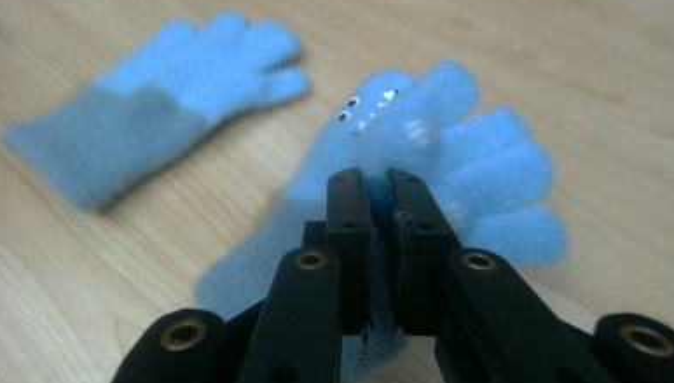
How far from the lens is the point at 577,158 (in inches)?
6.78

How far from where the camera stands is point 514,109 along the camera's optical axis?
0.185 m

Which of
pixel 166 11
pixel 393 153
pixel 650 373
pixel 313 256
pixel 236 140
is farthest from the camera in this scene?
pixel 166 11

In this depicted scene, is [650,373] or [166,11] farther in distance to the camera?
[166,11]

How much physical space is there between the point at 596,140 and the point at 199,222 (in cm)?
18.3

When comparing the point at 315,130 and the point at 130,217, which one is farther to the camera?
the point at 315,130

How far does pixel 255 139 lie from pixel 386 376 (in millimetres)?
112

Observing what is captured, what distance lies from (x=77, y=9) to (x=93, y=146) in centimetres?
12.1

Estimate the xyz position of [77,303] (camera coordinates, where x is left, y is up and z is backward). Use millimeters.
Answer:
(96, -42, -140)

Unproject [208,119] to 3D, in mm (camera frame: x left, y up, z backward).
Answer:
(56, 31, -164)

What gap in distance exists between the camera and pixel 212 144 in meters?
0.174

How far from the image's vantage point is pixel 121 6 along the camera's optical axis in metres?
0.219

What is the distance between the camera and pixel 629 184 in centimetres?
16.6

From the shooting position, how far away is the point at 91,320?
0.137 m

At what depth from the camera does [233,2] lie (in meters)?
0.221

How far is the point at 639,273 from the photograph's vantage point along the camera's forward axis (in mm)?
147

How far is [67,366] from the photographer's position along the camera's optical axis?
0.427ft

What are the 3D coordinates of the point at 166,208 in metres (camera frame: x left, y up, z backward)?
(0.071, -0.007, -0.158)

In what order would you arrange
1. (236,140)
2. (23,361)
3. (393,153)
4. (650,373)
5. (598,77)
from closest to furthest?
(650,373) < (393,153) < (23,361) < (236,140) < (598,77)

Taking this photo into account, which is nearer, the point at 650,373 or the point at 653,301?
the point at 650,373

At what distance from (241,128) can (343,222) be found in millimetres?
118

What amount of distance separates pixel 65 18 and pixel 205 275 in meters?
0.183

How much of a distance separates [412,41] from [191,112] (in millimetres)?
124
